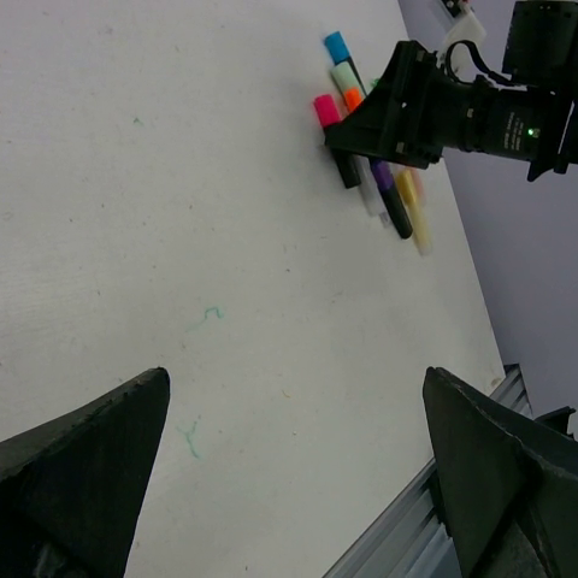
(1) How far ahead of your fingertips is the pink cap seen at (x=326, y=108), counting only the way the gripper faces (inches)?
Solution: ~16.3 in.
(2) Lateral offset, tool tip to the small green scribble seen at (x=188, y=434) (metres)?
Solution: 0.084 m left.
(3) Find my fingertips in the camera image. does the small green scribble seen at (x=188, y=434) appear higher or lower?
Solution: Lower.
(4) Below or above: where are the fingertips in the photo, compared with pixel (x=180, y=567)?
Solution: Above.
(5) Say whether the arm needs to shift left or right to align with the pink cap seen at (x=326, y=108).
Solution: Right.
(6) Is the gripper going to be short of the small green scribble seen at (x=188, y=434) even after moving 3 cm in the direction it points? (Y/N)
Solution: Y.
